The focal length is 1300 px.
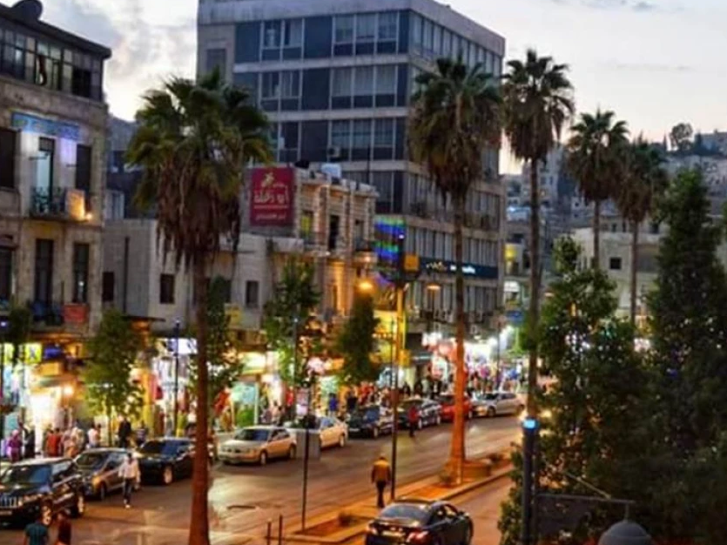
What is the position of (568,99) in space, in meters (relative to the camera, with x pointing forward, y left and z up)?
(52.28, -8.19, 6.88)

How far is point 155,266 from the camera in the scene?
186 ft

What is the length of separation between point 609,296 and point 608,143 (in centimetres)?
5161

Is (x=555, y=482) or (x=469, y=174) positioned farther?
(x=469, y=174)

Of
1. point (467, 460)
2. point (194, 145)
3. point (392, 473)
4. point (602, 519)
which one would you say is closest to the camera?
point (602, 519)

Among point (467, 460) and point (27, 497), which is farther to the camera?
point (467, 460)

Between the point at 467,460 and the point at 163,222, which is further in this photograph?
the point at 467,460

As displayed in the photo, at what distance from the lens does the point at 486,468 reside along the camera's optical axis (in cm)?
4864

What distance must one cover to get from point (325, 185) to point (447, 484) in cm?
2883

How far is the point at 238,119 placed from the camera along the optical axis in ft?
102

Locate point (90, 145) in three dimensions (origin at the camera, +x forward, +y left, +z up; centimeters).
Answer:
(5199, 1086, 504)

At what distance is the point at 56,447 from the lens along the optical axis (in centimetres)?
4652

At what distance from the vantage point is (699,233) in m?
18.7

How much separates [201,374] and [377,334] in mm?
44771

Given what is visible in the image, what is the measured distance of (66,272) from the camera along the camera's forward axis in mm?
50787

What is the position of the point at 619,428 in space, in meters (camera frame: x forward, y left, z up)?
(16.88, -3.32, -2.03)

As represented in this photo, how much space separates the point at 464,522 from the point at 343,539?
326 centimetres

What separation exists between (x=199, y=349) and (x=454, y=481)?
58.5 ft

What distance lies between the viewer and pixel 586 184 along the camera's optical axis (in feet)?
224

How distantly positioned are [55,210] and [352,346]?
65.9 ft

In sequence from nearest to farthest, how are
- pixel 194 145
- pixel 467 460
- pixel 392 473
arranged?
1. pixel 194 145
2. pixel 392 473
3. pixel 467 460

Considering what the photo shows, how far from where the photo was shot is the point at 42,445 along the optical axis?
1885 inches

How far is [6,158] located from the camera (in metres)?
47.8
